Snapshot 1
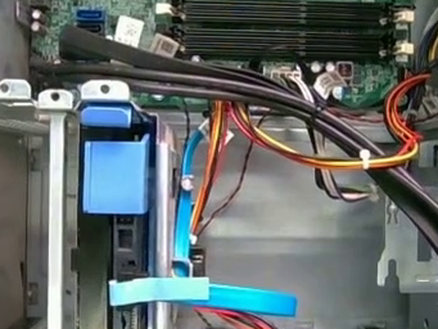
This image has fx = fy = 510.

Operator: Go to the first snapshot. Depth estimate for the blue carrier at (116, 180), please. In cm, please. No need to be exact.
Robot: 19 cm
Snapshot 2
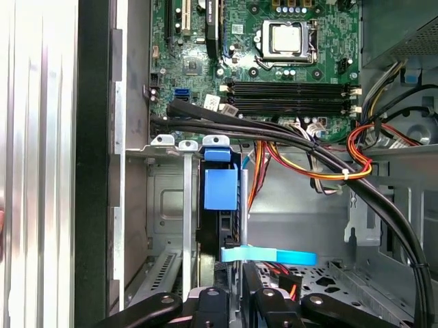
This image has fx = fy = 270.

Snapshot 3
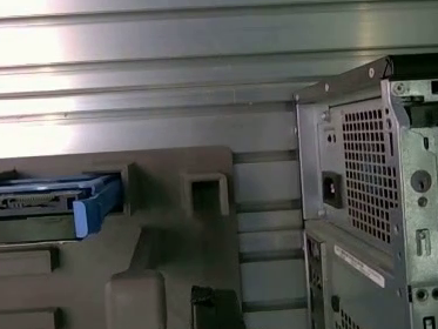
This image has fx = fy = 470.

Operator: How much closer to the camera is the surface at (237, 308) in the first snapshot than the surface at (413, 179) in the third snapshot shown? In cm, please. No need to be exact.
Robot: 3 cm
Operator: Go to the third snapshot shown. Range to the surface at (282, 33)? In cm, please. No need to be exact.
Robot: 38 cm
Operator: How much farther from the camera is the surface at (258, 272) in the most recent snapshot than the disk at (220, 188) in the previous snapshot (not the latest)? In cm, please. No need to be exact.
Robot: 21 cm
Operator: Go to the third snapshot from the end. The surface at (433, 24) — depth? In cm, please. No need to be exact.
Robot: 32 cm
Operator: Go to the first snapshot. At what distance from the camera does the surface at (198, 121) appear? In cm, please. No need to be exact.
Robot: 34 cm
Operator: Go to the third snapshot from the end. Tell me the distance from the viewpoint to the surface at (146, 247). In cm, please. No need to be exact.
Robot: 20 cm
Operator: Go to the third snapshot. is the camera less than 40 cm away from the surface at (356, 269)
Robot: yep
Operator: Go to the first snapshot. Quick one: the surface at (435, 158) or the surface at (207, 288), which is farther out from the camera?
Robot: the surface at (435, 158)
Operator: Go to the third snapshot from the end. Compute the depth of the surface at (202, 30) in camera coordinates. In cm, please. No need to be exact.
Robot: 32 cm
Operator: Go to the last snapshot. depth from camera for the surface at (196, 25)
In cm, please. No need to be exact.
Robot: 37 cm
